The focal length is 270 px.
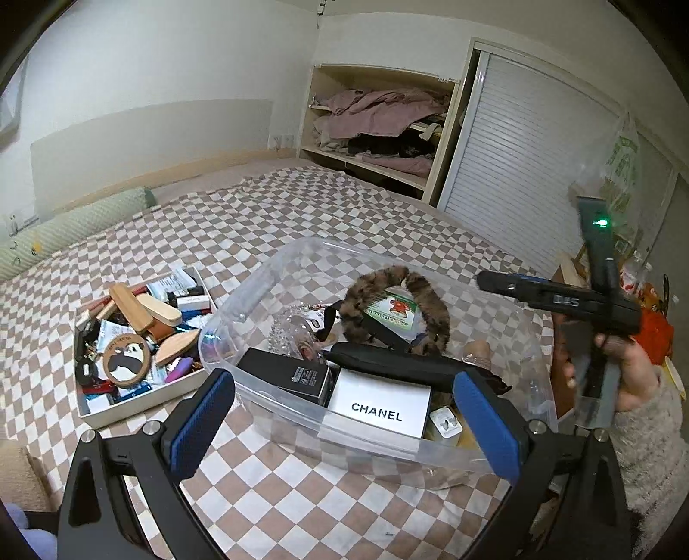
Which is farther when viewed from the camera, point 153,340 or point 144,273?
point 144,273

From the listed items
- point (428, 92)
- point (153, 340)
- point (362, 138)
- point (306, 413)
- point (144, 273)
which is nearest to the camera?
point (306, 413)

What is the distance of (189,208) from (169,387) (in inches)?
27.64

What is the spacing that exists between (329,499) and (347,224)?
77.3 centimetres

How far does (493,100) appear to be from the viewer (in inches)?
27.32

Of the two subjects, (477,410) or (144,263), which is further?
(144,263)

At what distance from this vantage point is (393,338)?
30.8cm

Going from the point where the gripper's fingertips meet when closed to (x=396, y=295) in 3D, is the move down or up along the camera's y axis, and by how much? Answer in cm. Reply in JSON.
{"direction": "up", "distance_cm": 3.4}

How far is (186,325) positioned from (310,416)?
1.100 ft

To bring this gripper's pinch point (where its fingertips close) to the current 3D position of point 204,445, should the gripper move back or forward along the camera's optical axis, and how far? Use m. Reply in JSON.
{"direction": "back", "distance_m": 0.053}

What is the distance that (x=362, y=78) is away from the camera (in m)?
1.141

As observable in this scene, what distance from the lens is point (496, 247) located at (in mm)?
904

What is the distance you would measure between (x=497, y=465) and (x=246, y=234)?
2.529 ft

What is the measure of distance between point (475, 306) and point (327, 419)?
28.6 centimetres

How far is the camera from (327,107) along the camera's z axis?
1.118 m

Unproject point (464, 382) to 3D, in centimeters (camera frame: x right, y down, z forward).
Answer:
(5.3, 3.8, 10.2)

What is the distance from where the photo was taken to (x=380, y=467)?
0.270m

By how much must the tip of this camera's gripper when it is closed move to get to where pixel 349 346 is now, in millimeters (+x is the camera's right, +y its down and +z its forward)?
(8, 20, 146)

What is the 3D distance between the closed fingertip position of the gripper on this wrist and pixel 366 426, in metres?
0.084

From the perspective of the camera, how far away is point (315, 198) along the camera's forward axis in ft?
3.254

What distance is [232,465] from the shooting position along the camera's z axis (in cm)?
28.7

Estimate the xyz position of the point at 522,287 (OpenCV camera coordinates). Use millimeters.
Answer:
(134, -6, 164)

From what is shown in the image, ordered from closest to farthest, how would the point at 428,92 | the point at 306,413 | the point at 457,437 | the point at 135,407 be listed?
the point at 306,413 < the point at 457,437 < the point at 135,407 < the point at 428,92

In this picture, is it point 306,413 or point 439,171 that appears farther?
point 439,171

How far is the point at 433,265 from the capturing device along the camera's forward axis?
2.521 ft

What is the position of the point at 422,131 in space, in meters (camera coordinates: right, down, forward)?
(0.337, -0.689, 0.923)

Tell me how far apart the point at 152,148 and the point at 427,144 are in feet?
4.103
